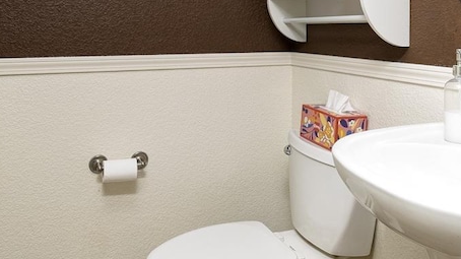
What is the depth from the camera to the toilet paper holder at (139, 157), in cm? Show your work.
Edge pixels: (88, 165), (148, 160)
True size across the line of sight ~ 23.1 cm
Size in the image = sqrt((148 - 88)**2 + (165 - 160)**2) = 60 px
Focal length ~ 470 px
Depth = focal length * true size / size in the image = 470 * 23.1 / 60 = 180.9 cm
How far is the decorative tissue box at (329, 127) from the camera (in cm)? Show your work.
Edge pixels: (300, 116), (367, 128)
True size across the line of sight ~ 23.0 cm
Size in the image = sqrt((367 - 300)**2 + (128 - 116)**2) = 68 px
Depth = focal length * true size / size in the image = 470 * 23.0 / 68 = 159.0 cm
